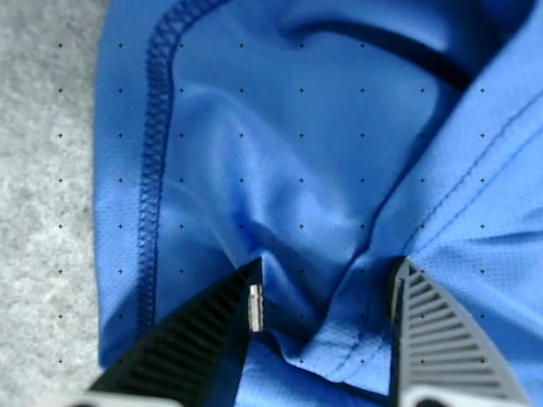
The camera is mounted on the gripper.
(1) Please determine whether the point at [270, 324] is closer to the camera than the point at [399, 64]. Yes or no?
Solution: No
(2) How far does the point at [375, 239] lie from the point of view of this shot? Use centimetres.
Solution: 12.4cm
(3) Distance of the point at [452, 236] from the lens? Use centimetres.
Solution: 12.3cm
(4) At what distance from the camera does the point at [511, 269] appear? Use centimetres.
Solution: 12.6cm
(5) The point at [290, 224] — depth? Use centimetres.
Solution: 12.7cm
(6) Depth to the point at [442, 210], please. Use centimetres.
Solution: 11.5cm
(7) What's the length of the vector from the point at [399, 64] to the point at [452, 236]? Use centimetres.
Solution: 5.0cm
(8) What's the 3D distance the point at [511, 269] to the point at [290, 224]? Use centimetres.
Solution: 6.4cm
